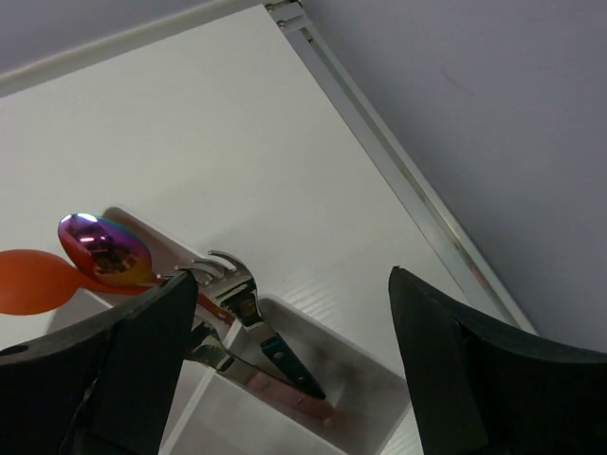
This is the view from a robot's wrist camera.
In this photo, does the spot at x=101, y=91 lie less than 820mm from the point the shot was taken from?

Yep.

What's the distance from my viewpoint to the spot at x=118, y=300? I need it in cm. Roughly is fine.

21cm.

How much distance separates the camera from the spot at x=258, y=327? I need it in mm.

193mm.

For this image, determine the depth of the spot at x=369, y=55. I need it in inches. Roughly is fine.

16in.

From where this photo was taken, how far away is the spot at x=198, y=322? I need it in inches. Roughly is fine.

7in.

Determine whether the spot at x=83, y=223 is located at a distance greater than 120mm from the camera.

Yep.

